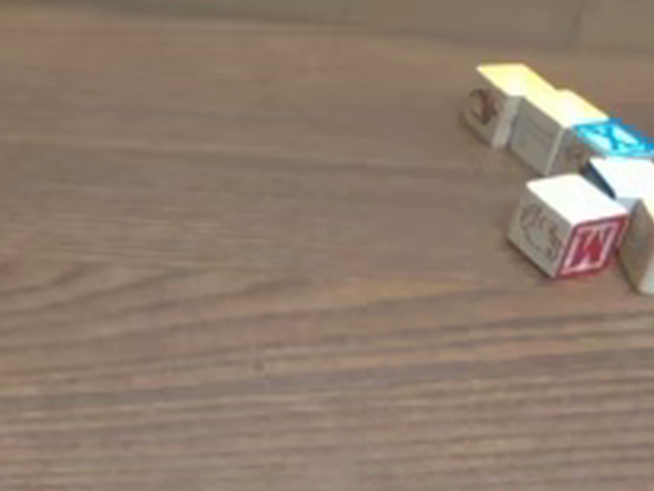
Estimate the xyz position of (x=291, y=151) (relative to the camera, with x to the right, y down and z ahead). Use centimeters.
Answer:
(-1.8, -4.5, 49.4)

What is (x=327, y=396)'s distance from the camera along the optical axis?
14.30 inches

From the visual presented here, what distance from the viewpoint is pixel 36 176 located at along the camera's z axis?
0.44m

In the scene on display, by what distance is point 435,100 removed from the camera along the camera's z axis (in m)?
0.57

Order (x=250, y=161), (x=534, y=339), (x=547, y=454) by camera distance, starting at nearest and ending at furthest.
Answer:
(x=547, y=454) → (x=534, y=339) → (x=250, y=161)

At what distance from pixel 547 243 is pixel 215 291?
0.465ft

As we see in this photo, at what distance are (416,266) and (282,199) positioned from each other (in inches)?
2.63

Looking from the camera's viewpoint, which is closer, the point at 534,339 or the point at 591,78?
the point at 534,339

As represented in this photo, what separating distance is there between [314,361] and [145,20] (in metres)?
0.29

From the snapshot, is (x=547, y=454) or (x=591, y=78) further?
(x=591, y=78)

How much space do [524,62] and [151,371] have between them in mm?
368

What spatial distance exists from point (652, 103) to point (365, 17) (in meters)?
0.17

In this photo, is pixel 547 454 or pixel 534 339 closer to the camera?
pixel 547 454

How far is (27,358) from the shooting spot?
345 mm

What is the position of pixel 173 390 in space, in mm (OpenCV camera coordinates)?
(-52, 48, 350)

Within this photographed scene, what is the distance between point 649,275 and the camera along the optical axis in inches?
17.71

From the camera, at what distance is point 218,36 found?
0.59 m

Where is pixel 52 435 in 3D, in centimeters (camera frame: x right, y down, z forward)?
(-8.6, 5.9, 32.2)

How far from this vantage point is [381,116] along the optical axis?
543mm

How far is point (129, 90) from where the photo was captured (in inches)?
20.32

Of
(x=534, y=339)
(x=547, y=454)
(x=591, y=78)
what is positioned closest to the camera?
(x=547, y=454)

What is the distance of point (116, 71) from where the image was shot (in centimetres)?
53.0

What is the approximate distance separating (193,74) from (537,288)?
214 millimetres
